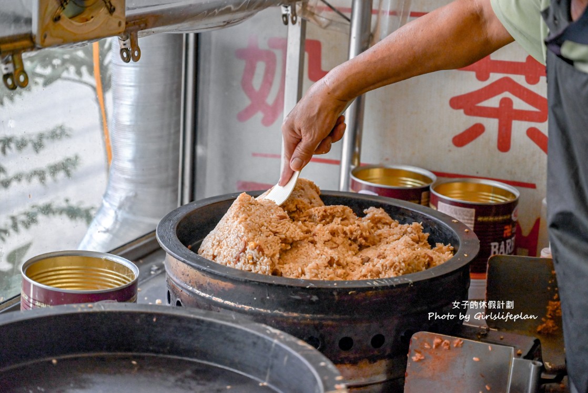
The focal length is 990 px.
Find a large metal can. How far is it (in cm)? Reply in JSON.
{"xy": [77, 279], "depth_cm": 139.4}
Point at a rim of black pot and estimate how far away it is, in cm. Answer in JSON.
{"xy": [238, 274], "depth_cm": 123.8}
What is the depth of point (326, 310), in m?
1.23
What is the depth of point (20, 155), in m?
1.71
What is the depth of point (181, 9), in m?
1.30
